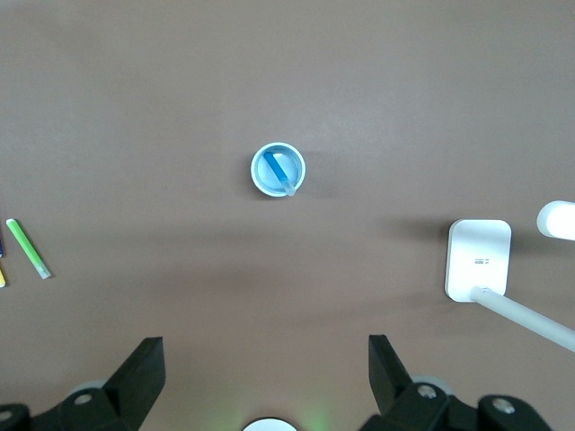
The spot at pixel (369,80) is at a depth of sixty-five centimetres.
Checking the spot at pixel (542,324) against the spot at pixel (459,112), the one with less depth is the spot at pixel (542,324).
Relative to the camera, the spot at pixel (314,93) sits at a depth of sixty-six centimetres.
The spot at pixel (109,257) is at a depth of sixty-nine centimetres.
